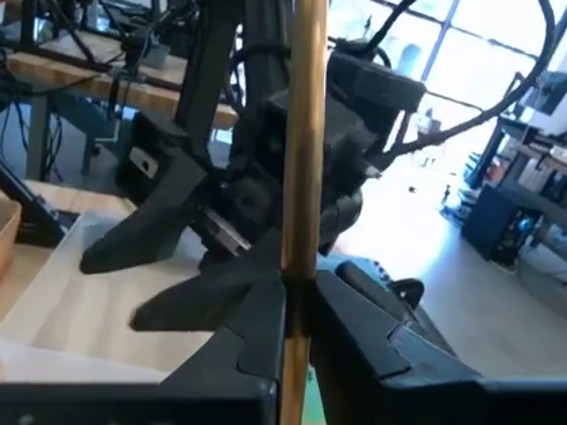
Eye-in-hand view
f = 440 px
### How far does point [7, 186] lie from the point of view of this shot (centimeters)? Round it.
52 cm

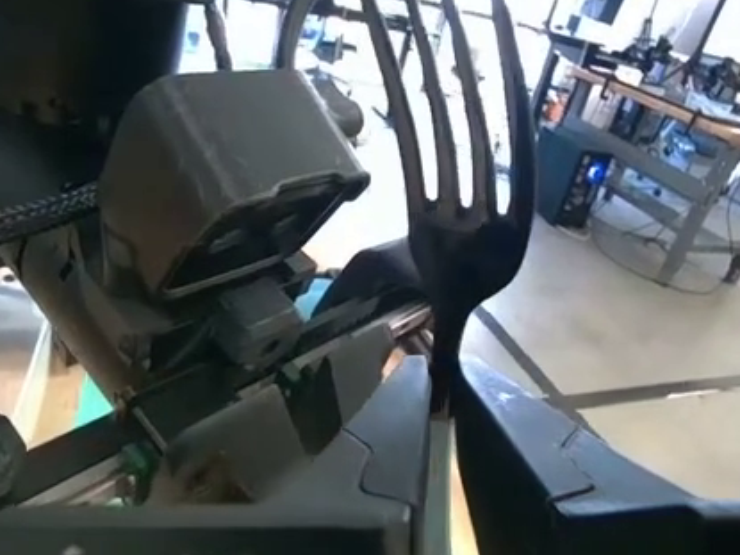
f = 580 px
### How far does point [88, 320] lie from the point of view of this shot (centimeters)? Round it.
16 cm

